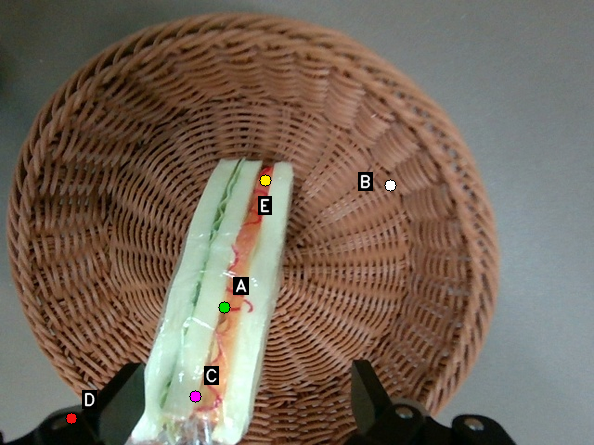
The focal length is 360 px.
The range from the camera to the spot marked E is 206 mm.
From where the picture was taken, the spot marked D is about 99 mm away.
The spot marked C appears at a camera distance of 157 mm.
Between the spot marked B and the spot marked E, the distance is 83 mm.
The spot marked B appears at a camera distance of 233 mm.
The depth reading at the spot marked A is 172 mm.
